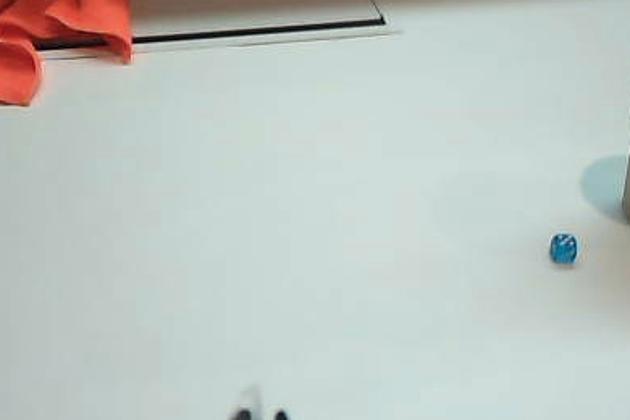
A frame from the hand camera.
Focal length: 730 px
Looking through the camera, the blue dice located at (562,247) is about 39.5 centimetres away.
